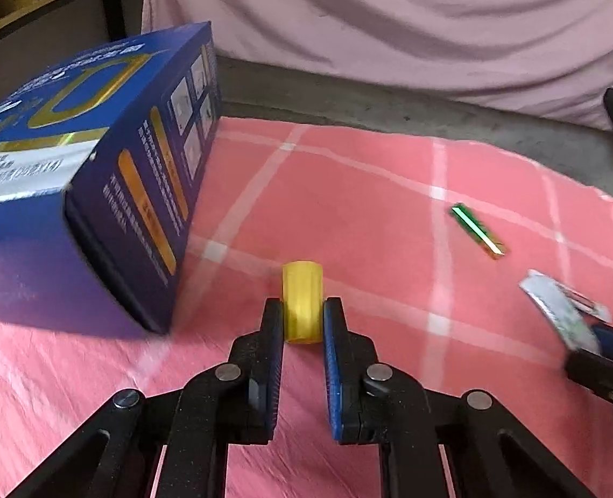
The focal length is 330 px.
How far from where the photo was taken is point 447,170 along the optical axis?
19.8 cm

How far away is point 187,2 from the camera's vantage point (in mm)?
683

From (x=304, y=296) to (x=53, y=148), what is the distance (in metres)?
0.092

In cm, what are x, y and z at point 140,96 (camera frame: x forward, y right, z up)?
(8.5, -5.1, 4.6)

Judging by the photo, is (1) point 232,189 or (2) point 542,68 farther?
(2) point 542,68

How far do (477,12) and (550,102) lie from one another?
0.347 meters

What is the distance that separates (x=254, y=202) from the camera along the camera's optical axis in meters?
0.157

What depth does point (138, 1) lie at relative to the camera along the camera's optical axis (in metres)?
0.796

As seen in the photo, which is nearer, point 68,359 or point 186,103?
point 68,359

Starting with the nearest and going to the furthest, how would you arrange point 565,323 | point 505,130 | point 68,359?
point 68,359 < point 565,323 < point 505,130

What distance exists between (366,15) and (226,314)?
0.859 m

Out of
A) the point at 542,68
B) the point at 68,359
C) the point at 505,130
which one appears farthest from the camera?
the point at 505,130

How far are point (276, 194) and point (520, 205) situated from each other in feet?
0.526

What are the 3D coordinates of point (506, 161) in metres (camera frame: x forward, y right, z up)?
(0.216, 0.156, 0.065)

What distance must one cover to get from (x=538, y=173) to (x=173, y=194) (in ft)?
0.851

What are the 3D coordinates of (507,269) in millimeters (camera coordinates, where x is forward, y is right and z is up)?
(148, 104, -12)

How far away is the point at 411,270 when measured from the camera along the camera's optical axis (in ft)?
0.461

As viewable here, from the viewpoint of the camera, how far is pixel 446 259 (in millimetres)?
148

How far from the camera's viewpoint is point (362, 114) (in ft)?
3.346

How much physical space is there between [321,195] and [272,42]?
2.703ft

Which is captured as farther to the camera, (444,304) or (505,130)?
(505,130)

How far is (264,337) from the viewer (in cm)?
9.3

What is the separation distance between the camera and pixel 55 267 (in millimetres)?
68
